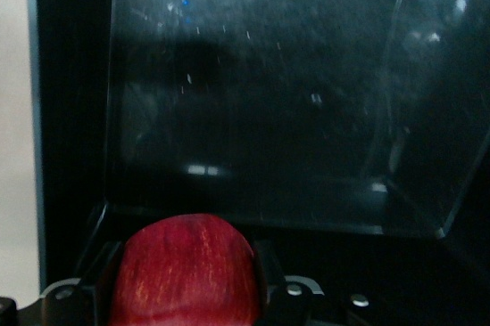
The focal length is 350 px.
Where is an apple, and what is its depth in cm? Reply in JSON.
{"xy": [186, 282], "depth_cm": 11.9}
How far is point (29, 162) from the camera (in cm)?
26.3
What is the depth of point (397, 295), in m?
0.255
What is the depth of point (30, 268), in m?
0.302
